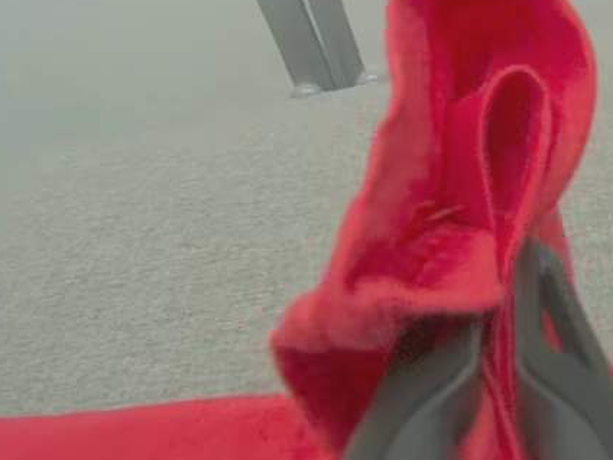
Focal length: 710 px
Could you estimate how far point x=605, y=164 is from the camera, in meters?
0.261 meters
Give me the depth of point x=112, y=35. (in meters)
0.731 meters
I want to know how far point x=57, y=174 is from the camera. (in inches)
16.5 inches
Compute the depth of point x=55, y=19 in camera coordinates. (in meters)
0.732 meters
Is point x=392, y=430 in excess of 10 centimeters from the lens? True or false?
false
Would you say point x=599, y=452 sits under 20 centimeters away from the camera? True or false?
true
